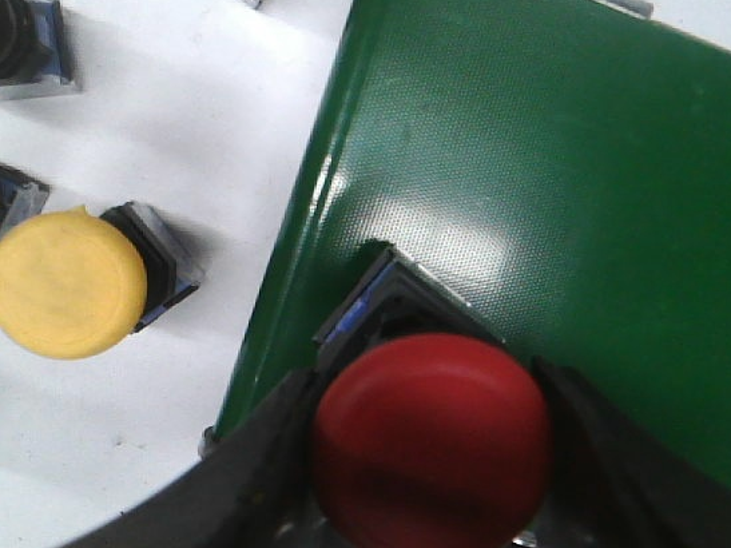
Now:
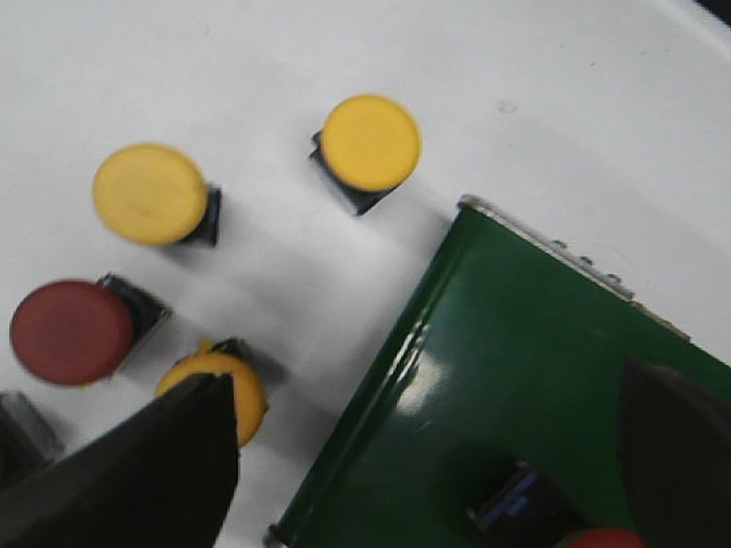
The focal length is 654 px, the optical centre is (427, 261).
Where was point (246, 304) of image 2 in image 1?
[145, 157]
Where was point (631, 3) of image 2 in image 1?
out of view
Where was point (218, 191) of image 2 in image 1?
[54, 4]
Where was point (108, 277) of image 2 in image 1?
out of view
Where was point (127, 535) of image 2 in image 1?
on the gripper
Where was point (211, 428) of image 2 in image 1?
on the gripper
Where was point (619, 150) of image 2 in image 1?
out of view
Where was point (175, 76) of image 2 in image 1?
out of view
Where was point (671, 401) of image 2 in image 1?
on the gripper
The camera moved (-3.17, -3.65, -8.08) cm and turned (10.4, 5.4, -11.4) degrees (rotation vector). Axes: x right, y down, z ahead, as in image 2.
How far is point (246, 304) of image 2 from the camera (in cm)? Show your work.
Match in image 1: (145, 157)
Lens distortion: small
Corrected for the turn = (145, 157) rotated by (-10.4, -5.4, 11.4) degrees = (91, 213)
Shift in x = 91 - 246 = -155 px
Pixels from centre = 91 - 427 = -336 px
Depth = (focal length * move right - pixels from centre * move ahead) / shift = (654 * (-3.17) - (-336) * (-8.08)) / (-155) = (-2073.18 - 2714.88) / (-155) = -4788.06 / (-155) = 30.9 cm
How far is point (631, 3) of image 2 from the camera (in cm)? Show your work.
Match in image 1: out of view, so can't triangulate
Depth ~ 36.5 cm
